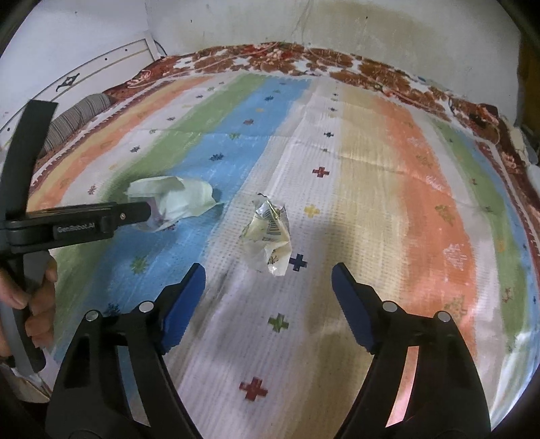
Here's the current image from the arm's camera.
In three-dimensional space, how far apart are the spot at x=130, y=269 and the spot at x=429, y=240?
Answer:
0.326 m or so.
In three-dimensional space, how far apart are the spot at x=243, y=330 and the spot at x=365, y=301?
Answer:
0.103 m or so.
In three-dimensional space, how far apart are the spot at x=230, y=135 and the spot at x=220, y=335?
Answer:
0.284 m or so.
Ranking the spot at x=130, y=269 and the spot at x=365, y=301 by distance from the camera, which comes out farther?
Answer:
The spot at x=130, y=269 lies farther out.
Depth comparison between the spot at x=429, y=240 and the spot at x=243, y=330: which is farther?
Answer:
The spot at x=429, y=240 is more distant.
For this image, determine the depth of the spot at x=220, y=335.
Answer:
Roughly 0.136 m from the viewpoint.
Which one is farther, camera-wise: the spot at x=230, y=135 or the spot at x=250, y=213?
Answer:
Probably the spot at x=230, y=135.
